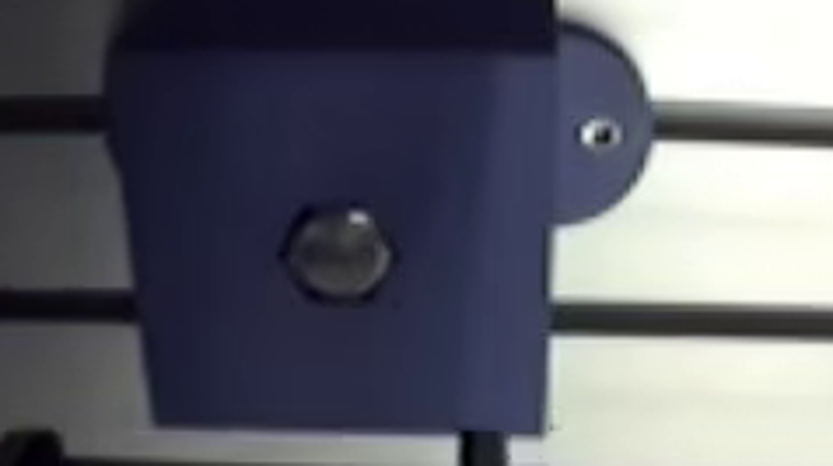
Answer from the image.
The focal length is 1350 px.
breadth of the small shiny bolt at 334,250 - 1.9 cm
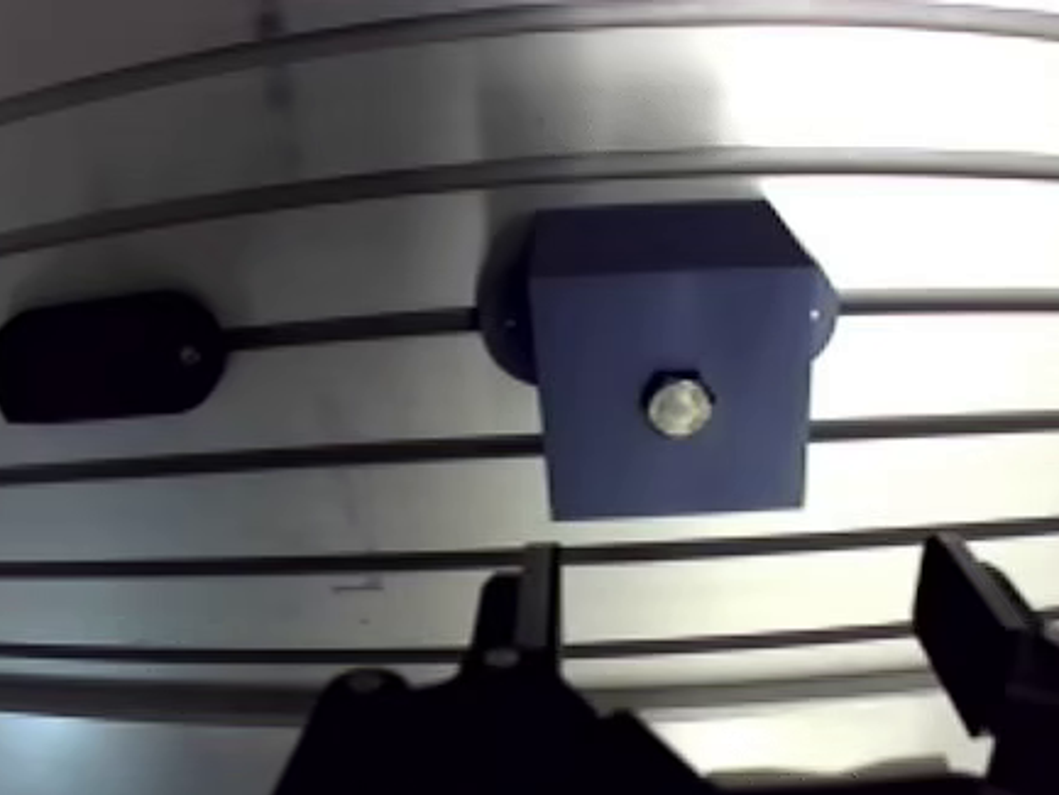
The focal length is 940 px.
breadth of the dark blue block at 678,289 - 7.4 cm
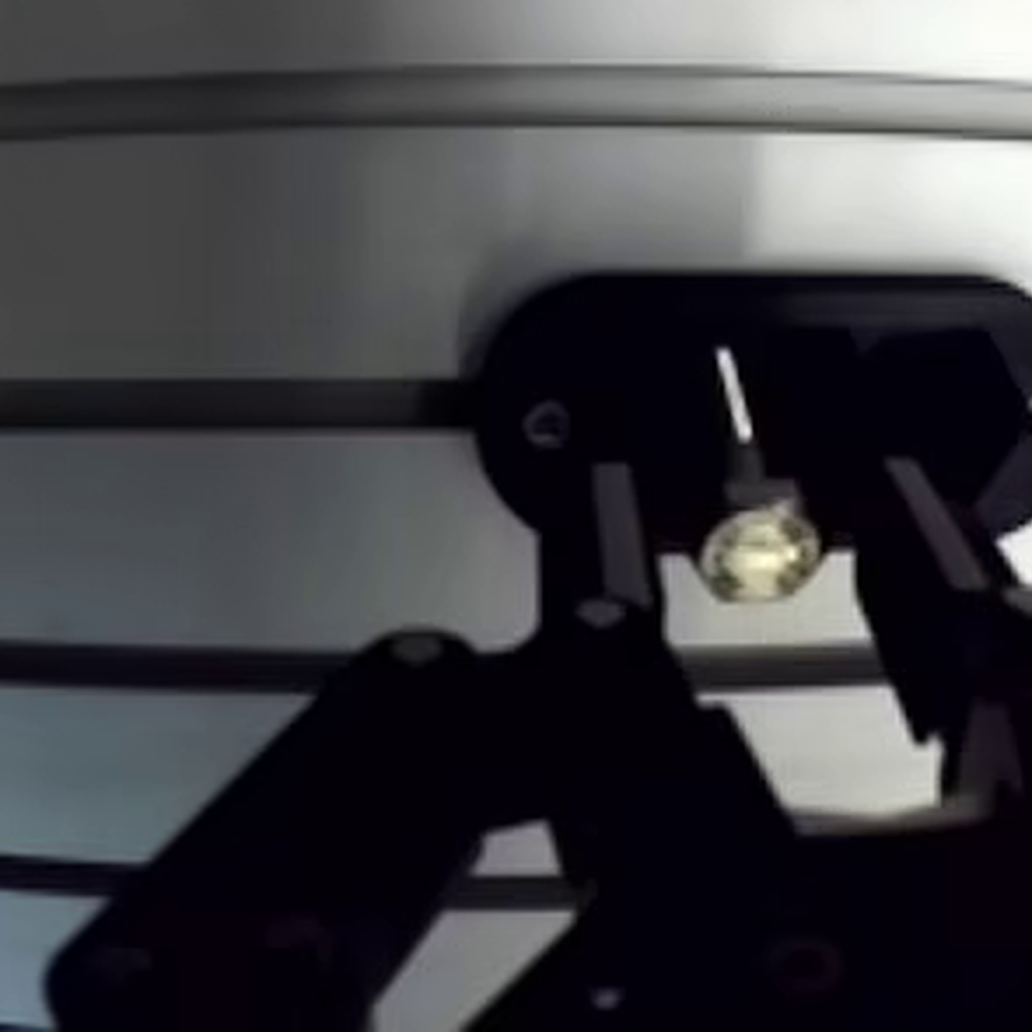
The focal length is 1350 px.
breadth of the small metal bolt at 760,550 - 1.6 cm
